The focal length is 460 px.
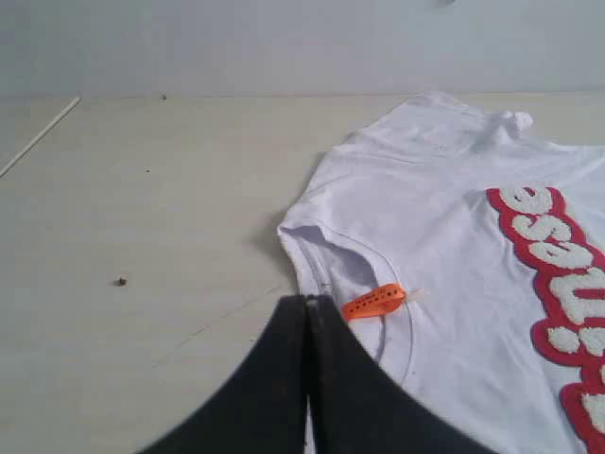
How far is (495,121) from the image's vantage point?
542 millimetres

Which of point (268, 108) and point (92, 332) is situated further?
point (268, 108)

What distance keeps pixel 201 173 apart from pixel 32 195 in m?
0.16

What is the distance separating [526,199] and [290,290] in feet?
0.76

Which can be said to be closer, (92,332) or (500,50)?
(92,332)

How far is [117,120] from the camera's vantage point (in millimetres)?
592

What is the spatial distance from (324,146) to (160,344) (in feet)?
0.95

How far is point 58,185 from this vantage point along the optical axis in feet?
1.55

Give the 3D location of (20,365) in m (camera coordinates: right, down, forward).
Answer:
(-0.181, 0.103, 0.303)

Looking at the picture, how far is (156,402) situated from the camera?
0.28 m

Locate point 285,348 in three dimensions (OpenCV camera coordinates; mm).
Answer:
(-3, 27, 89)

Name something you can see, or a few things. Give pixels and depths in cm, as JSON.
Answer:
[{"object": "tag", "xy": [375, 301], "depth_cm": 32.8}, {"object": "bare table", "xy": [143, 209], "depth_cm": 43.4}]

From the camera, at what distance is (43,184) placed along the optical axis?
0.47 m

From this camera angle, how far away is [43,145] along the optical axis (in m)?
0.54

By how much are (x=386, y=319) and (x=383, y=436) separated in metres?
0.27

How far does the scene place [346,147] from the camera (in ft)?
1.67

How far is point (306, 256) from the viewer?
37.8 centimetres

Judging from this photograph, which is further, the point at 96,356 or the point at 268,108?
the point at 268,108
